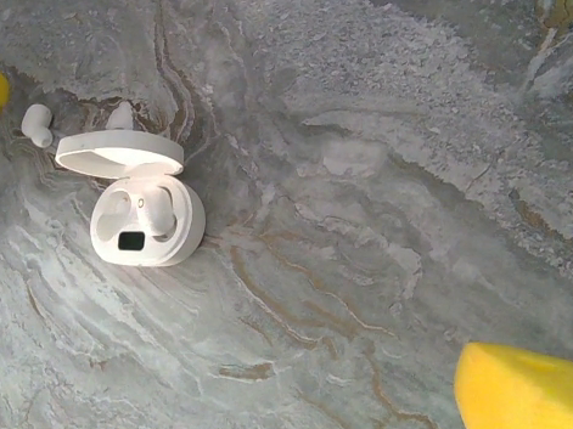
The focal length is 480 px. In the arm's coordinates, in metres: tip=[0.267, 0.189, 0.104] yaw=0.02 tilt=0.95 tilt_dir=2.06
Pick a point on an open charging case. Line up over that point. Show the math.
Open charging case: at (145, 218)
Where the gripper would land: (361, 368)
Error right in the image ≈ -0.076 m
Error up in the image ≈ 0.062 m
Image right, in the arm's axes = (cos(yaw), sin(yaw)) = (cos(0.02), sin(0.02)) = (1.000, 0.020)
Image up, in the arm's axes = (-sin(yaw), cos(yaw)) = (-0.020, 1.000)
Move = error right * image right + error up * image up = -0.076 * (1.000, 0.020) + 0.062 * (-0.020, 1.000) = (-0.077, 0.060) m
Target = tip + move = (0.267, 0.189) + (-0.077, 0.060) = (0.190, 0.249) m
Length of the move = sqrt((-0.077)^2 + 0.060^2) = 0.098 m
Lined up before the move (within 0.02 m)? 0.098 >= 0.02, so no
